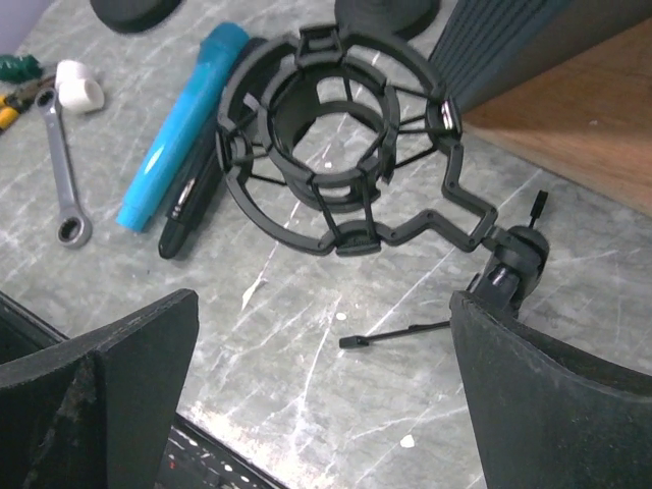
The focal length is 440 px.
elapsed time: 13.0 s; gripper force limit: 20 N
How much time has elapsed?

13.0 s

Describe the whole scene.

A grey, marble-patterned surface holds a black ring-shaped mount on a small stand, with a bright blue cylindrical object and a dark pen-like object beside it. A metal wrench, a small white fitting and some other items lie towards the left, and a wooden object with a dark ribbed part sits at the upper right. Two dark gripper fingers reach in from the bottom of the view.

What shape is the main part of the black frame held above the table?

It is circular, with a smaller ring set inside a larger outer ring.

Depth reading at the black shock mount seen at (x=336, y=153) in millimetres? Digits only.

415

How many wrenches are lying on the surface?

There is one wrench.

